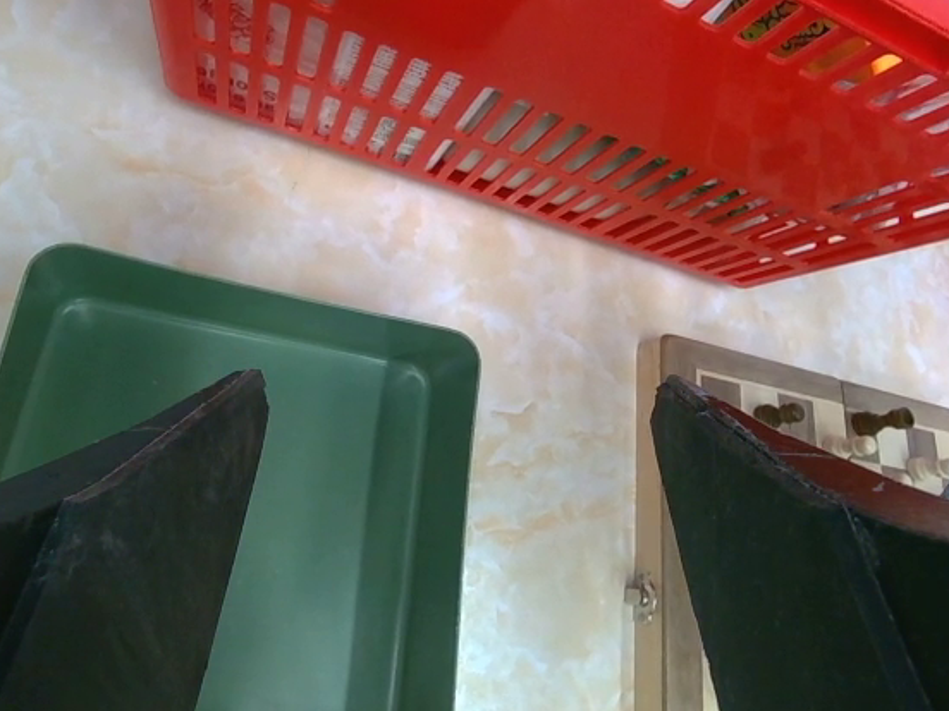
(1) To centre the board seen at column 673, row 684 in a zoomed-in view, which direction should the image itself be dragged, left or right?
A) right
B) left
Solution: B
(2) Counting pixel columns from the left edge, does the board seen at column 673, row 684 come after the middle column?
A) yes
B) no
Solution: A
